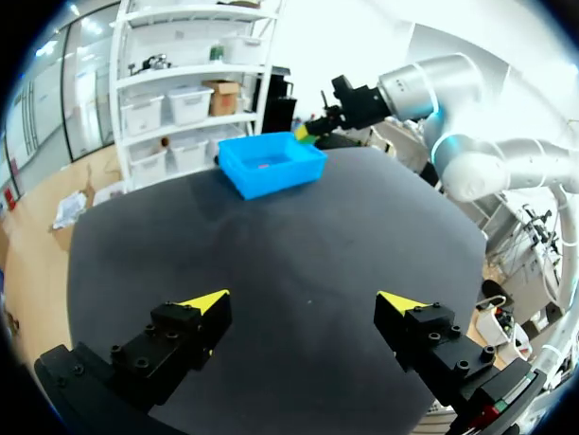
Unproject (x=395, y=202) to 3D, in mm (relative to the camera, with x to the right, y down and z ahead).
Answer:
(314, -46, 531)

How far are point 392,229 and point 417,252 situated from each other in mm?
85

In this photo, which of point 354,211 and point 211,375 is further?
point 354,211

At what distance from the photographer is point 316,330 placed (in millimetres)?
242

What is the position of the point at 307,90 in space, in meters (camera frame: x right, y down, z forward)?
(0.186, -1.531, 2.055)

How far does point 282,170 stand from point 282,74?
171.4 cm

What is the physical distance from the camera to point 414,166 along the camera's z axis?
8.787 feet

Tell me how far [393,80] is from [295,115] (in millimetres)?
2242

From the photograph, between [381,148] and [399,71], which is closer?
[399,71]

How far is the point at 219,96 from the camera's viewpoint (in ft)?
3.865

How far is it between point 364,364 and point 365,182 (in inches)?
19.76

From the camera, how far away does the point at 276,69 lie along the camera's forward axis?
1521 millimetres

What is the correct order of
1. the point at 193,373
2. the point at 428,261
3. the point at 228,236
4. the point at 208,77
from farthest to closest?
the point at 208,77
the point at 428,261
the point at 228,236
the point at 193,373

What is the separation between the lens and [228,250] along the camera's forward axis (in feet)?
1.032

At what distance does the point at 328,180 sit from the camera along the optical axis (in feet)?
1.762

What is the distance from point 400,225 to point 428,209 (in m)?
0.202

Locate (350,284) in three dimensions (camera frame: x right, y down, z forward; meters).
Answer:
(0.100, 0.111, 0.306)

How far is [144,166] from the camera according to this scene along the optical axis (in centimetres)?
115.0

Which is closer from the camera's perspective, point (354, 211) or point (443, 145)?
point (443, 145)

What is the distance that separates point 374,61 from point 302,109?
1503 mm

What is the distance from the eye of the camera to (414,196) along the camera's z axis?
0.589 meters

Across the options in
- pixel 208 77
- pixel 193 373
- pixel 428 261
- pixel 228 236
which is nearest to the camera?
pixel 193 373

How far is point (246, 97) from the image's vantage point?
5.372 feet
